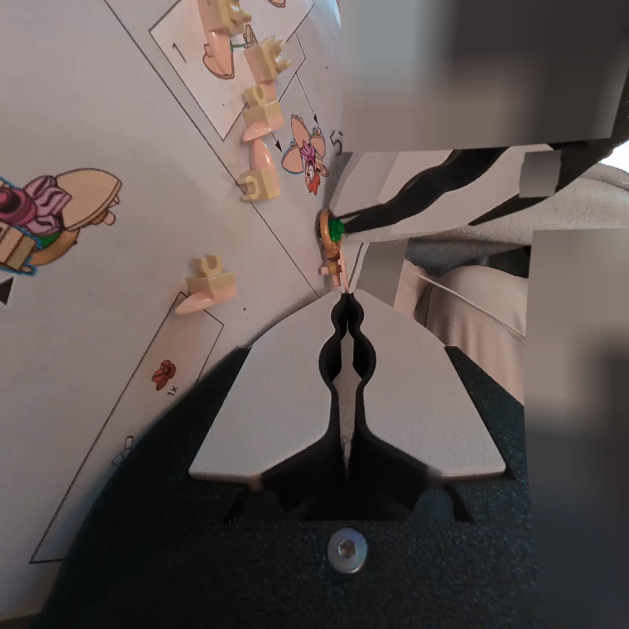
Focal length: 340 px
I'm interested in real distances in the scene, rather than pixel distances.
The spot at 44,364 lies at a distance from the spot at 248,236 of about 5.9 centimetres.
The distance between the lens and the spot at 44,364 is 6.3 centimetres.
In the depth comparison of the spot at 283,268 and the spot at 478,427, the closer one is the spot at 478,427.
